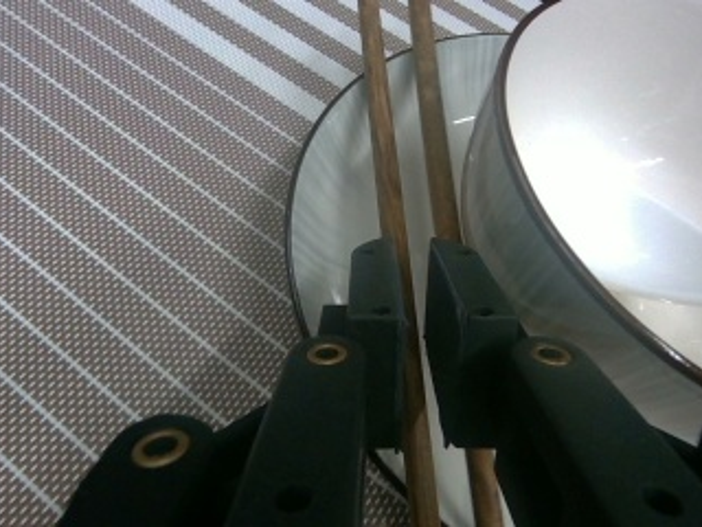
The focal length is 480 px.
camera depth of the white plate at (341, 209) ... 143 millimetres
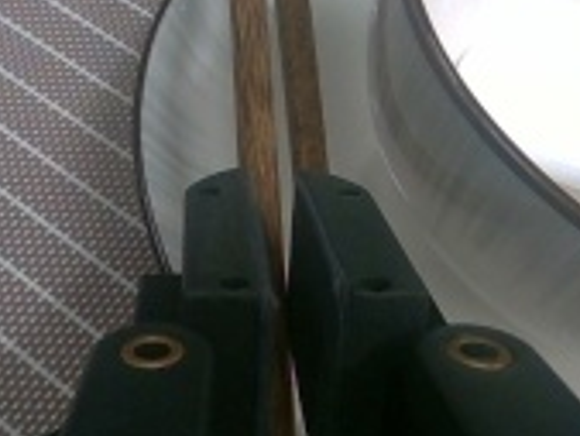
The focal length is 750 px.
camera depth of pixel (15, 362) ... 147 millimetres
